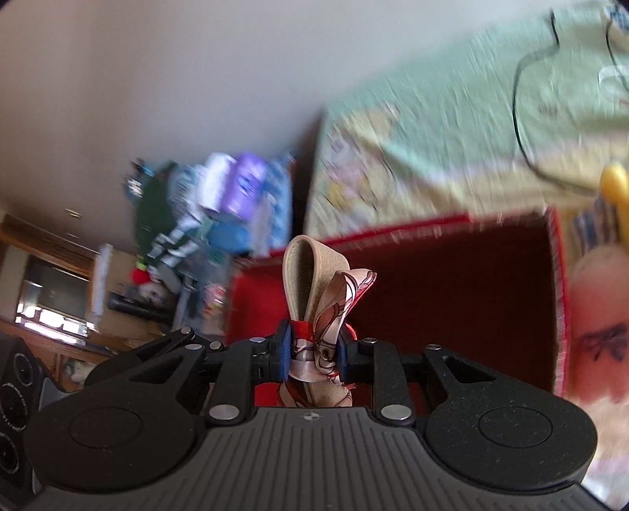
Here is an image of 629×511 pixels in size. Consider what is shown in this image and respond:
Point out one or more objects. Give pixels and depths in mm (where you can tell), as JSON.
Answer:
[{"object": "green bed cover", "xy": [452, 118], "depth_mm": 315}, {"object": "black cord", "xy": [514, 110]}, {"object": "red box", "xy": [452, 275]}, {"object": "tan strap", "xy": [301, 275]}, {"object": "yellow toy", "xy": [617, 189]}]

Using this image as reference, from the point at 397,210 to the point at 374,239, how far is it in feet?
0.568

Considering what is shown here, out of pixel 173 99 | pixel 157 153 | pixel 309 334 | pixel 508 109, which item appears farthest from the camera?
pixel 157 153

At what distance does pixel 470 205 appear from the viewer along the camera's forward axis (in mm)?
266

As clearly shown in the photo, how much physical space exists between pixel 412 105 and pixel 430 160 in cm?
11.8

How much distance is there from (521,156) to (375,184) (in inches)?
7.57

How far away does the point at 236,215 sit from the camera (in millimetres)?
597

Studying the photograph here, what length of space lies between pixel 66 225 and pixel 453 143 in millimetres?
2018

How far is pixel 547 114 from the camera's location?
0.219m

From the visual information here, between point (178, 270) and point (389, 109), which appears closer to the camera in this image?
point (389, 109)

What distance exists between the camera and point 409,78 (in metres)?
0.396

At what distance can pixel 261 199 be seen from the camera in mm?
601

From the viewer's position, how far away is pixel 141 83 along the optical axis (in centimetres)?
50.1

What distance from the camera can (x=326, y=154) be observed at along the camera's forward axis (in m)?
0.474

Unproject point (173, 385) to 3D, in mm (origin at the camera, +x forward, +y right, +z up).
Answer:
(61, -34, -32)

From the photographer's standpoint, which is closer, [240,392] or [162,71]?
[240,392]

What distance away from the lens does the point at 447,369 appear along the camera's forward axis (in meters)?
0.071

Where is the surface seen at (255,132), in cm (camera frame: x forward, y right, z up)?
(65.3, -13.8, 29.5)
